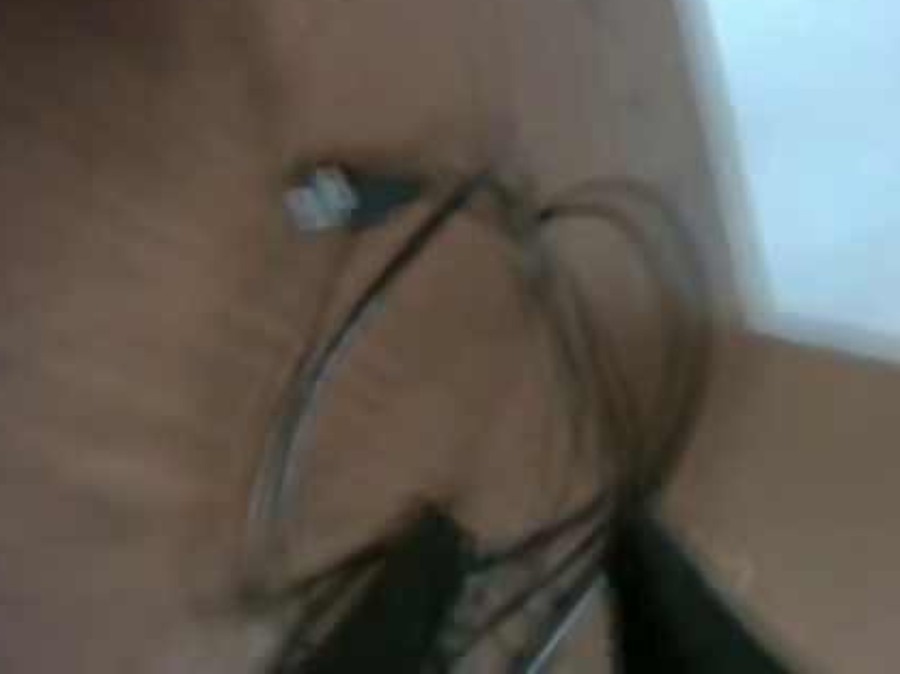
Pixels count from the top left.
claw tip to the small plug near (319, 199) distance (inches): 5.0
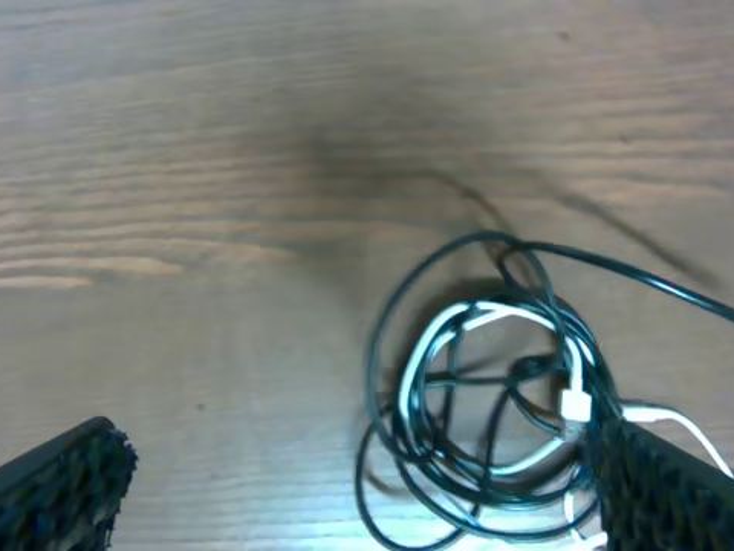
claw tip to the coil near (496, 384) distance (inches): 8.3
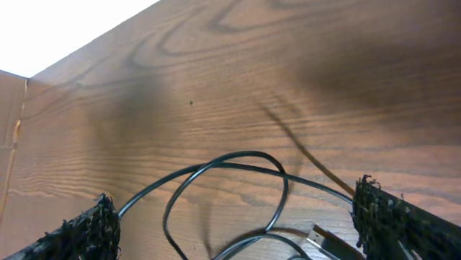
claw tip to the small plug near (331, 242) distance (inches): 6.5
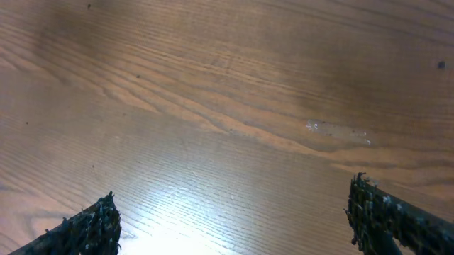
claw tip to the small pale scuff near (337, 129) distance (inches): 10.2
